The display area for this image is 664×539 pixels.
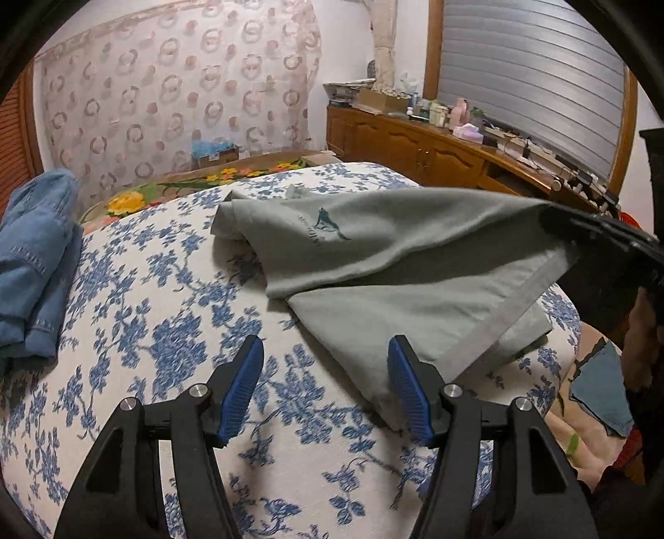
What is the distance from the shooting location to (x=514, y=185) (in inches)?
36.08

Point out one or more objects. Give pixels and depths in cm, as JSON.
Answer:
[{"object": "bed", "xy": [174, 290], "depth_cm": 20.1}, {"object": "grey pants", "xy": [373, 265], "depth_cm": 18.1}]

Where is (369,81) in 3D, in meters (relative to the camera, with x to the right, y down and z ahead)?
(0.342, -1.558, 1.565)

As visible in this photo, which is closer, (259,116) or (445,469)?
(445,469)

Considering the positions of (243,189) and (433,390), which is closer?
(433,390)

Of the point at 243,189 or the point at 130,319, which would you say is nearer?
the point at 130,319

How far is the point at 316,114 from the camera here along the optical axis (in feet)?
6.06

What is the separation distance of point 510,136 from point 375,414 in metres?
1.64

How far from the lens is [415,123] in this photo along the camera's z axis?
1.30m

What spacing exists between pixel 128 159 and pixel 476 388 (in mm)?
2171

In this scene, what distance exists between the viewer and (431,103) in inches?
52.84

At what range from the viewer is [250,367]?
97mm

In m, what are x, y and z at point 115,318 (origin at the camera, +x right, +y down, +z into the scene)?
(-0.188, 0.035, 0.171)

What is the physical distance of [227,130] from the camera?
1.62 m

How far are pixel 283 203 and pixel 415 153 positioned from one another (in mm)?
1404

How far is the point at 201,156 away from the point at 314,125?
0.97 m

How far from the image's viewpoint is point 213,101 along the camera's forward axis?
1421 millimetres

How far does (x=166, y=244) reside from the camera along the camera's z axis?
250 millimetres
